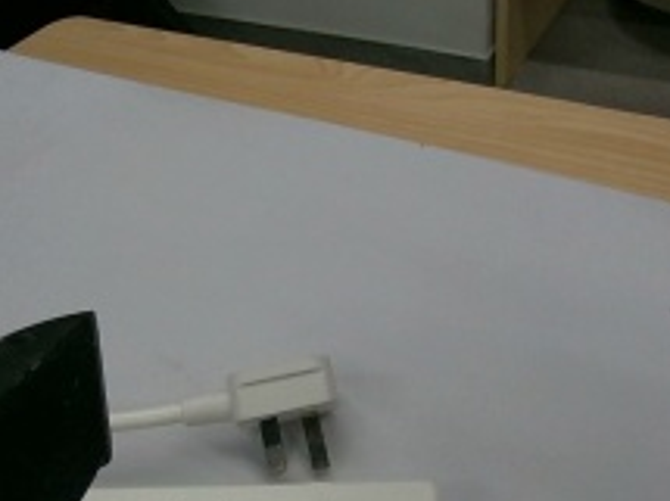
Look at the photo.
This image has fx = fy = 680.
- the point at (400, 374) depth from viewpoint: 258 millimetres.
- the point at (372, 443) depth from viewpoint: 239 millimetres.
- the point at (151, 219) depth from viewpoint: 351 millimetres.
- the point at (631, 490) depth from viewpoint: 212 millimetres.
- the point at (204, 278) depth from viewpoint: 313 millimetres.
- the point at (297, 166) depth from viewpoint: 367 millimetres.
